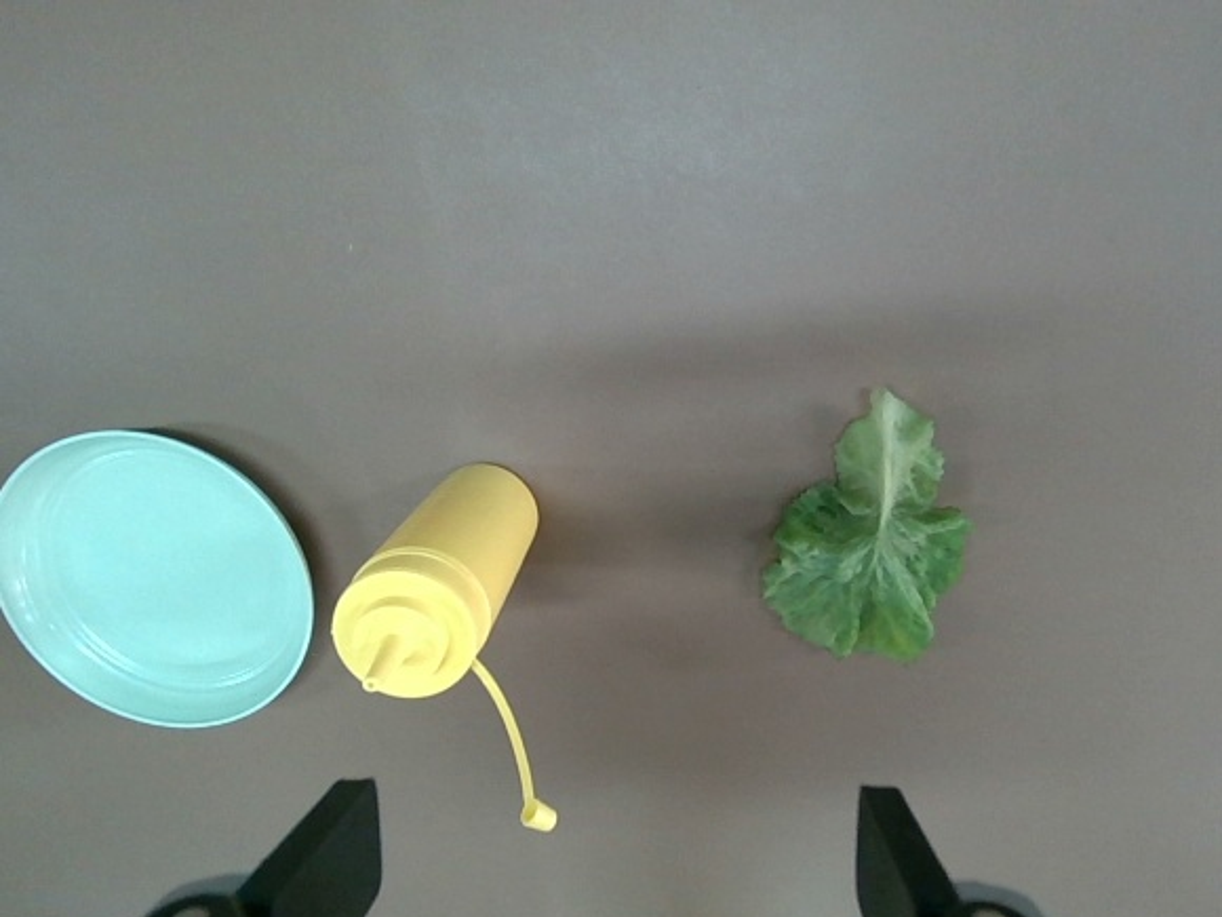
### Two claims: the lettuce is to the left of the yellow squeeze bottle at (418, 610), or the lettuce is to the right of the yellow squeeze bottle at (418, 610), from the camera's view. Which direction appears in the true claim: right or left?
right

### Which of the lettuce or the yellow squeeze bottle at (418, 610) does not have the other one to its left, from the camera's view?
the yellow squeeze bottle

